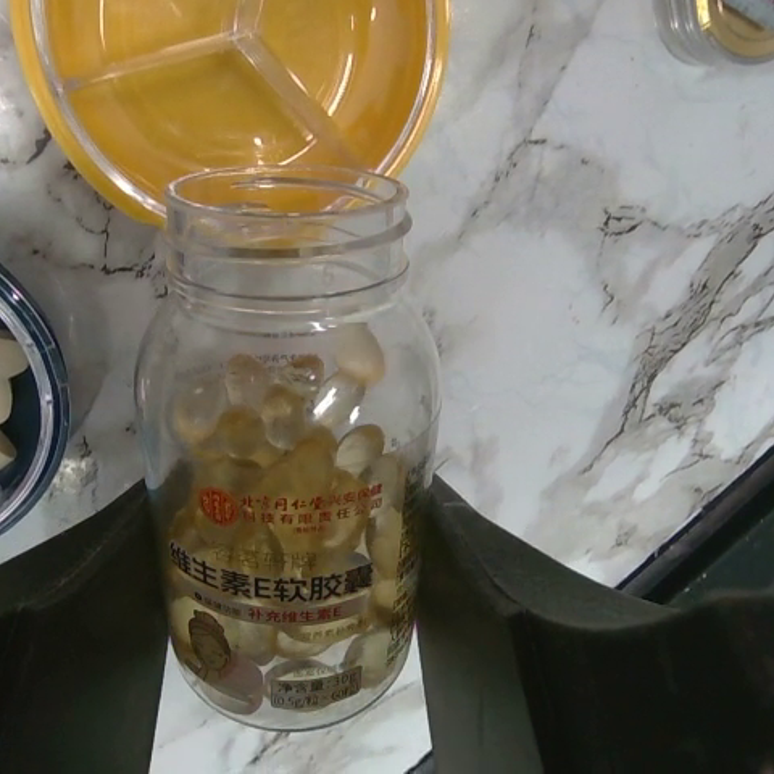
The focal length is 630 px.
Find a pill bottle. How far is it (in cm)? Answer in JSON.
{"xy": [289, 402], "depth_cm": 8.9}
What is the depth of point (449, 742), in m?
0.097
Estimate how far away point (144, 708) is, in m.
0.110
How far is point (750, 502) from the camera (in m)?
0.244
